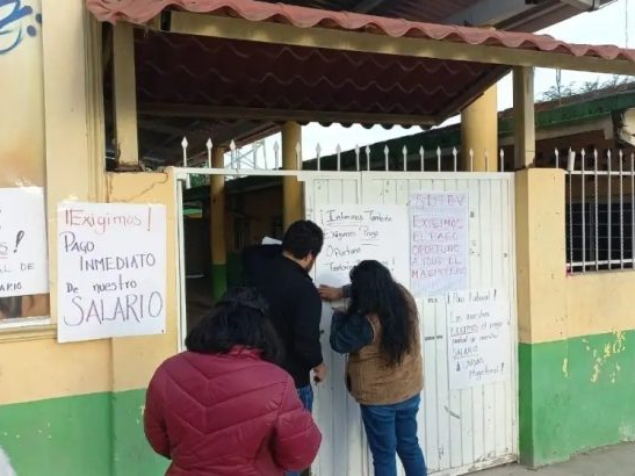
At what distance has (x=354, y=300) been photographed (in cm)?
341

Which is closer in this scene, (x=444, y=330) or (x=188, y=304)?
(x=444, y=330)

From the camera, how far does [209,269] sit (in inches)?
569

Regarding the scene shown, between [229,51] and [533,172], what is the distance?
2.13 metres

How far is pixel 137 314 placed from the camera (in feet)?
10.8

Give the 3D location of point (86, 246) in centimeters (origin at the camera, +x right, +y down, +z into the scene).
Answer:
(-108, 4, 316)

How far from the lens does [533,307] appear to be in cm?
447

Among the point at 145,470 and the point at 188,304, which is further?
the point at 188,304

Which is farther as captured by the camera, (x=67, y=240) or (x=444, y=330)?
(x=444, y=330)

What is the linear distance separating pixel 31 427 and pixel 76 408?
21 centimetres

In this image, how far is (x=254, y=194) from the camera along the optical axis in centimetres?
1229

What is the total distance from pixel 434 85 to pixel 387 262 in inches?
70.7

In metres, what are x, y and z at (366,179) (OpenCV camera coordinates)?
(0.28, -0.34, 3.96)

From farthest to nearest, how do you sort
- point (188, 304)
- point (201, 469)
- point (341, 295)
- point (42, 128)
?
point (188, 304), point (341, 295), point (42, 128), point (201, 469)

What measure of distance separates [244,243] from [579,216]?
7.82 m

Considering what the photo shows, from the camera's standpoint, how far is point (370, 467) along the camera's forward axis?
13.4 feet

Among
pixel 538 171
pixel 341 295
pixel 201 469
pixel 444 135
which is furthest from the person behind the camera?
pixel 444 135

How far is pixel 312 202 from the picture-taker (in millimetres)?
3793

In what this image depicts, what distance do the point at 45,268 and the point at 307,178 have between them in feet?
4.73

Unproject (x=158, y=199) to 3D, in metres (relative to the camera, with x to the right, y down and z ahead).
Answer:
(-0.78, -0.19, 3.34)

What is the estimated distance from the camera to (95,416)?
326cm

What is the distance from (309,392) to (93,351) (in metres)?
1.09

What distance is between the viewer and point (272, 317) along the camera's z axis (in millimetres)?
3232
